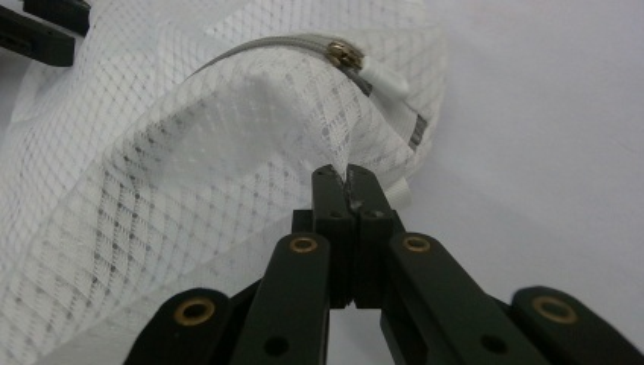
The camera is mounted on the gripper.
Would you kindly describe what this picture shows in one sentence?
A black gripper is pinching a white mesh bag with a grey zipper, which lies on a plain white surface.
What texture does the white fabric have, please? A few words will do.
Diamond-patterned open mesh
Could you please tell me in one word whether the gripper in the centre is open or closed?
Closed
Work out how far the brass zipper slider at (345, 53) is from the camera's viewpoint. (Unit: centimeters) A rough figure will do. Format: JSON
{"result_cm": 13}
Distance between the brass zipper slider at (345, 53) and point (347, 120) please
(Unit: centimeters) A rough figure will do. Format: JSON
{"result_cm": 3}
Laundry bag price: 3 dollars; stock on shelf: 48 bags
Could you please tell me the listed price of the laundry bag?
The laundry bag is listed at 3 dollars.
